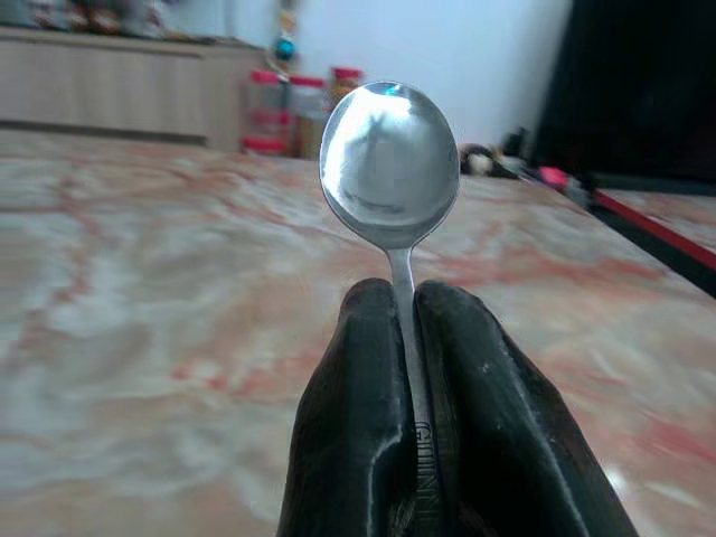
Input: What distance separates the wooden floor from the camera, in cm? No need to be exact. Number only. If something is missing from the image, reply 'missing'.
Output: missing
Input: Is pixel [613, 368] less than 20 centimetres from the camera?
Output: No.
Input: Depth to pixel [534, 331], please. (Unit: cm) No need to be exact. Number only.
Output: 34
